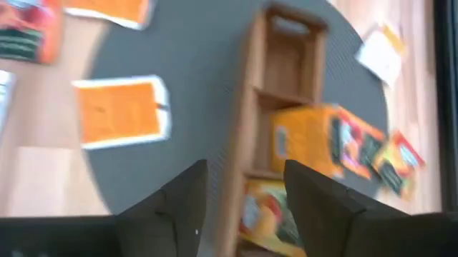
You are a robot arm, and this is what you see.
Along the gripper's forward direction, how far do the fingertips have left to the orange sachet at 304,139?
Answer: 12 centimeters.
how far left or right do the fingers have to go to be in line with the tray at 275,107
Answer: 4 centimeters to the right.
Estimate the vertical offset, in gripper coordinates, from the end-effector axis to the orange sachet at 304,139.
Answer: 3 centimeters down.
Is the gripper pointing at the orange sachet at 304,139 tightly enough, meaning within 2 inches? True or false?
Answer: False.
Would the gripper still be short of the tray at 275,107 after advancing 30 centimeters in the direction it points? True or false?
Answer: False.
